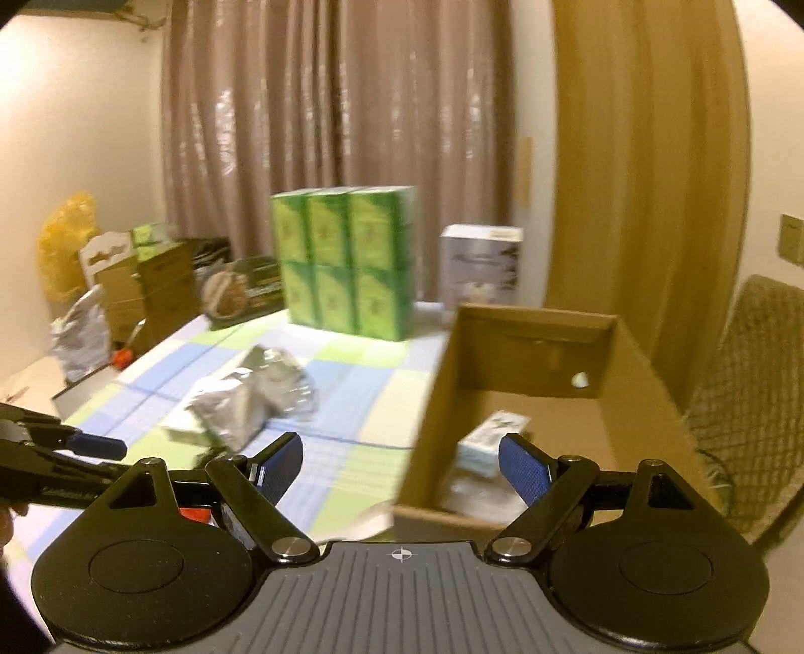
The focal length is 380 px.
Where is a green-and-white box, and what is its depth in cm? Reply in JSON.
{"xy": [381, 212], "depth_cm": 56.0}
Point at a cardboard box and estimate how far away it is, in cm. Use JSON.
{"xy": [506, 357], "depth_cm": 48.5}
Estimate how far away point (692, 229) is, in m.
0.611
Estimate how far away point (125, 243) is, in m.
1.322
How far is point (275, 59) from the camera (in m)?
1.252
